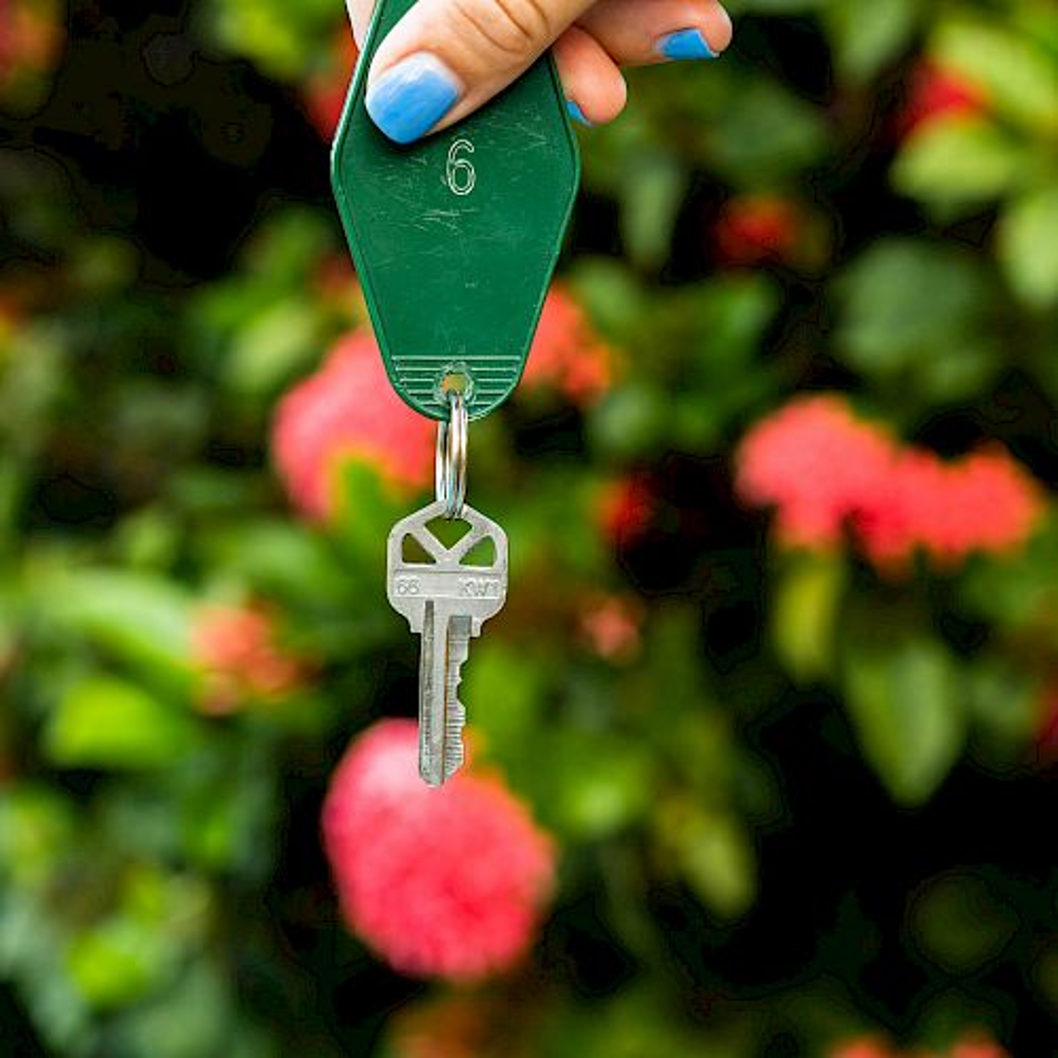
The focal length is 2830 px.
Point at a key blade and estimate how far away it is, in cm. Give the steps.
Pixel: (432, 695)
Endpoints: (432, 786), (434, 604)
Apparent size = √((434 - 432)² + (786 - 604)²) = 182 px
True size ≈ 3.5 cm
Depth = focal length × true size / apparent size = 2830 × 3.5 / 182 = 54.4 cm
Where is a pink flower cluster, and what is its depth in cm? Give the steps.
Pixel: (881, 487)
Endpoints: (739, 455), (1035, 521)
Apparent size = √((1035 - 739)² + (521 - 455)²) = 303 px
True size ≈ 10.5 cm
Depth = focal length × true size / apparent size = 2830 × 10.5 / 303 = 98.1 cm
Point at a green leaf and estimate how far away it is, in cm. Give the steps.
Pixel: (906, 714)
Endpoints: (891, 648), (925, 800)
Apparent size = √((925 - 891)² + (800 - 648)²) = 156 px
True size ≈ 5.5 cm
Depth = focal length × true size / apparent size = 2830 × 5.5 / 156 = 99.8 cm
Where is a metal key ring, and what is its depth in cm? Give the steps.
Pixel: (451, 458)
Endpoints: (449, 519), (453, 390)
Apparent size = √((453 - 449)² + (519 - 390)²) = 129 px
True size ≈ 2.5 cm
Depth = focal length × true size / apparent size = 2830 × 2.5 / 129 = 54.8 cm
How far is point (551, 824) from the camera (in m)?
0.996
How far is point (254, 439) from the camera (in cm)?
129.5
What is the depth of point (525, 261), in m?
0.547
